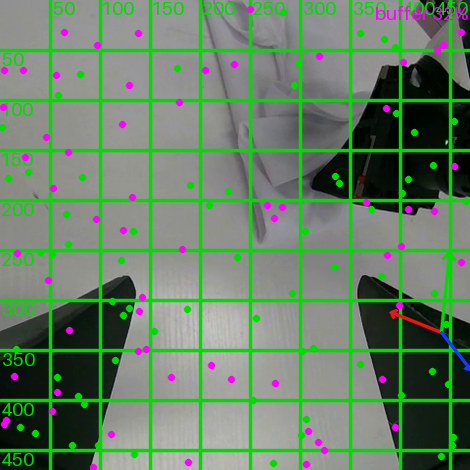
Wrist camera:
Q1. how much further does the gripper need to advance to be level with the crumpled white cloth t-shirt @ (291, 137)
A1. 0.225 metres

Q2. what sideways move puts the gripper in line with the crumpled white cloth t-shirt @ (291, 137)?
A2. Right: 0.052 metres

